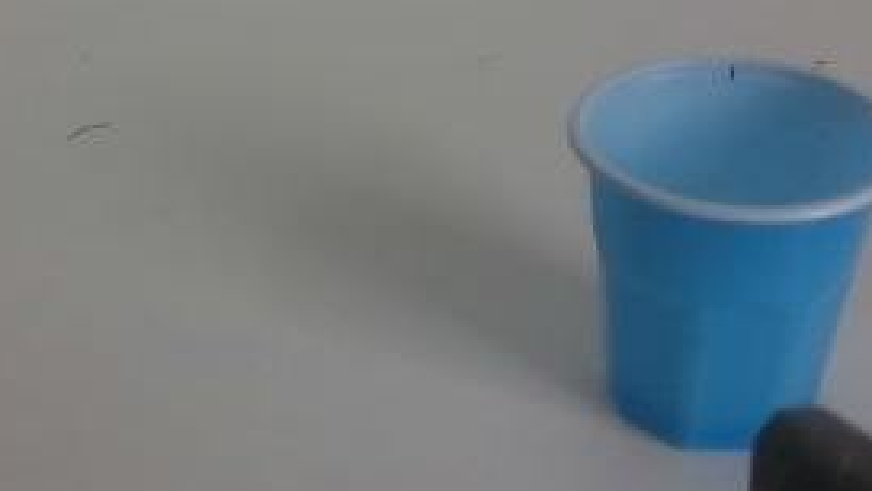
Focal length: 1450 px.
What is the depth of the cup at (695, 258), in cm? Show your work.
Real span ≈ 6.1 cm
Opposite edges: (600, 273), (867, 232)
Span in pixels = √((867 − 600)² + (273 − 232)²) = 270 px
Distance = focal length × real span ÷ span in pixels = 1450 × 6.1 ÷ 270 = 32.8 cm
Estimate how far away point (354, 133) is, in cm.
51.0
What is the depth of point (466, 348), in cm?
39.9
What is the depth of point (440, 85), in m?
0.54
